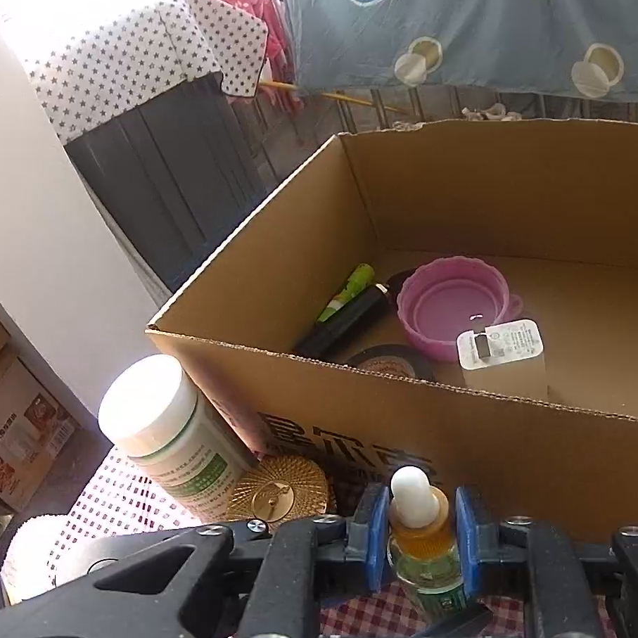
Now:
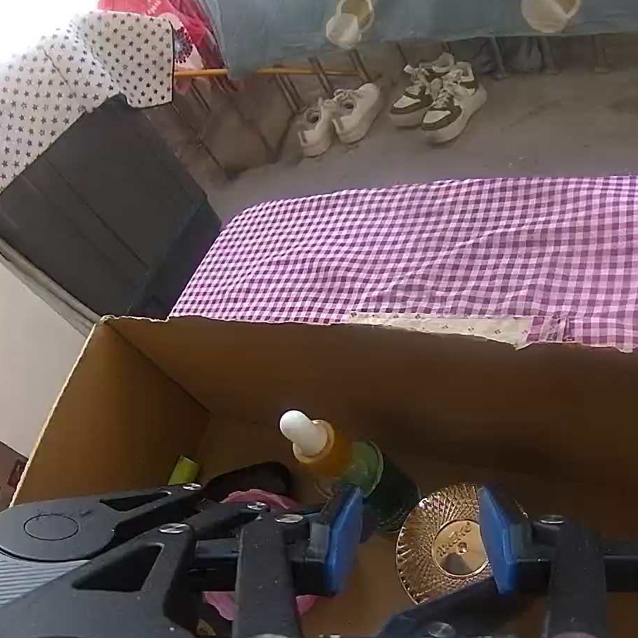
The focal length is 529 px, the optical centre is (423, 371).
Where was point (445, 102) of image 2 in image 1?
hidden
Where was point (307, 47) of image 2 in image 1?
[374, 79]
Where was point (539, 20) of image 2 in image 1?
[585, 85]
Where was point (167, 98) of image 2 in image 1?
[250, 93]
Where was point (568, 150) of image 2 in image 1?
hidden
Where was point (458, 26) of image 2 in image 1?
[514, 80]
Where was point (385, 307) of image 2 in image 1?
hidden
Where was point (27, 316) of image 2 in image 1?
[97, 246]
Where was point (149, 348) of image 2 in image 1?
[382, 163]
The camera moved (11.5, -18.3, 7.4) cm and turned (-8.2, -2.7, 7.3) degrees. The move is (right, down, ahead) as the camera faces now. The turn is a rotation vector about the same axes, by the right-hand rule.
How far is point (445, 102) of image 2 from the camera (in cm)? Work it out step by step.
Match in image 1: hidden, so can't triangulate
Depth by eye ≈ 118.1 cm
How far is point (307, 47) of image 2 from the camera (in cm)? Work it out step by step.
Match in image 1: (374, 79)
Lens distortion: too large to triangulate
Depth by eye ≈ 131.2 cm
